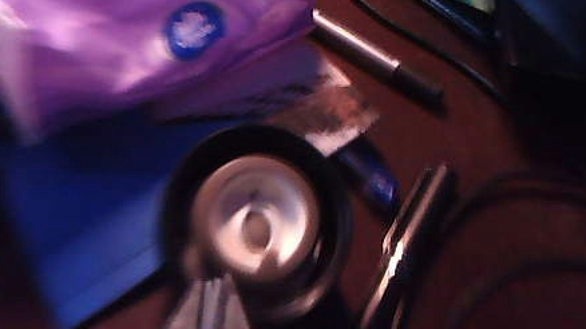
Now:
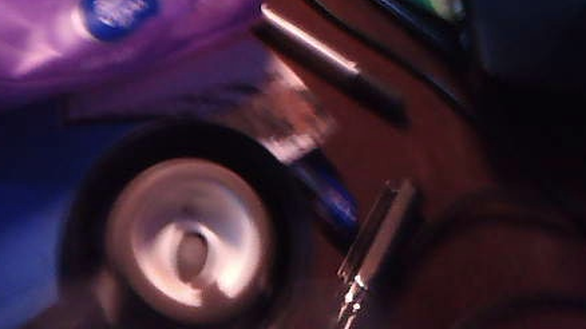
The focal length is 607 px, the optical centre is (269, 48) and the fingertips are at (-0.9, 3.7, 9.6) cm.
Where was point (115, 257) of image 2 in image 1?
[198, 234]
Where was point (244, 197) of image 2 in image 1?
[297, 186]
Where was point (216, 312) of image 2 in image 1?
[276, 274]
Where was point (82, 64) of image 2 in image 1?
[166, 79]
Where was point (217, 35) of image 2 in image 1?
[275, 44]
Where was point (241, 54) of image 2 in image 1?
[297, 56]
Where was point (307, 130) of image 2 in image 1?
[353, 124]
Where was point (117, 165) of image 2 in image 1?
[197, 163]
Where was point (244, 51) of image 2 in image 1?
[299, 53]
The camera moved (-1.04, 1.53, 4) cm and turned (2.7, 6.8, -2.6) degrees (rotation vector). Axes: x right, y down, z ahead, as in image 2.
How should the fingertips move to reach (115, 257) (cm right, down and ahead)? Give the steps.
In image 1: (198, 234)
Lens distortion: small
Corrected for the turn = (198, 234) rotated by (-2.7, -6.8, 2.6) degrees = (112, 265)
Shift in y = 265 - 257 = 8 px, too small to triangulate
Estimated depth ≈ 14.3 cm
Right of the camera = (x - centre x) × depth / focal length = (115 - 269) × 14.3 / 607 = -3.6 cm
Down from the camera = (y - centre y) × depth / focal length = (257 - 48) × 14.3 / 607 = 4.9 cm
From the fingertips = (right, down, depth) - fingertips = (-3.6, 4.9, 14.3) - (-0.9, 3.7, 9.6) = (-2.7, 1.2, 4.7) cm
If I closed now, would that point be between the fingertips? no
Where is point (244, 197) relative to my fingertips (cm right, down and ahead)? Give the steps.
In image 1: (297, 186)
Lens distortion: small
Corrected for the turn = (297, 186) rotated by (-2.7, -6.8, 2.6) degrees = (218, 216)
Shift in x = 218 - 244 = -26 px
Pixels from centre = 218 - 269 = -51 px
Depth = (focal length × move right - pixels from centre × move ahead) / shift = (607 × (-1.04) - (-51) × 4) / (-26) = (-631.28 - (-204)) / (-26) = -427.28 / (-26) = 16.4 cm
Right of the camera = (x - centre x) × depth / focal length = (244 - 269) × 16.4 / 607 = -0.7 cm
Down from the camera = (y - centre y) × depth / focal length = (197 - 48) × 16.4 / 607 = 4.0 cm
From the fingertips = (right, down, depth) - fingertips = (-0.7, 4.0, 16.4) - (-0.9, 3.7, 9.6) = (0.2, 0.3, 6.8) cm
If I closed now, would that point be between the fingertips? no
